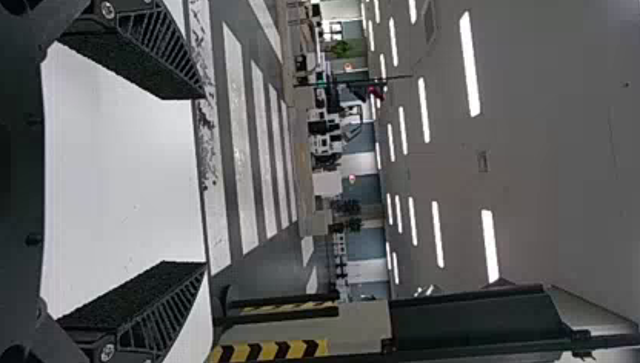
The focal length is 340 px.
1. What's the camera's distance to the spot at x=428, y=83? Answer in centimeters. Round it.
596 cm
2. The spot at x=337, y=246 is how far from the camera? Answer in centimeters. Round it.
1166 cm
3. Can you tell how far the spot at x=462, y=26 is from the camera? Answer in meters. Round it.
4.10 m
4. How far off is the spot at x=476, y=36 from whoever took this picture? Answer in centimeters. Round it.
383 cm
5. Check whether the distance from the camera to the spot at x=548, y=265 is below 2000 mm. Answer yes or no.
no
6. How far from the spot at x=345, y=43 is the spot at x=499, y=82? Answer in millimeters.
7870 mm
